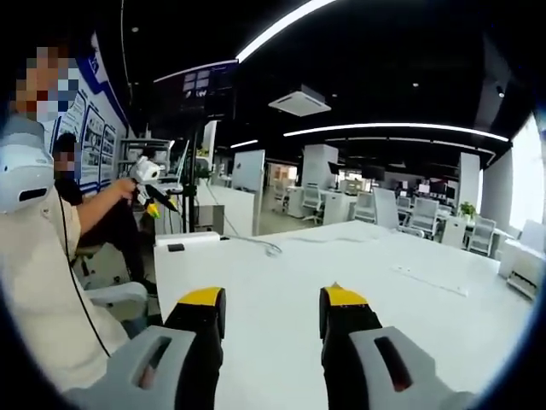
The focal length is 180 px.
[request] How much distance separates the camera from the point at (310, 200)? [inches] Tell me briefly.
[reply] Roughly 158.3 inches.
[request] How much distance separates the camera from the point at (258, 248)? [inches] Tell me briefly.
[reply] Roughly 21.8 inches.
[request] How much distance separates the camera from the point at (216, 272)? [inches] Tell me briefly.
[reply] Roughly 15.2 inches.
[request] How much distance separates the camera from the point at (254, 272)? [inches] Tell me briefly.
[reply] Roughly 16.0 inches.
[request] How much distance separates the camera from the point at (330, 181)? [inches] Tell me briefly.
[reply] Roughly 199.0 inches.
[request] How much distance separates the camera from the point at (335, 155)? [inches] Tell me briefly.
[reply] Roughly 196.3 inches.
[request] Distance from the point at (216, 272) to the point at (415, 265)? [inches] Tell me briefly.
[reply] 25.0 inches
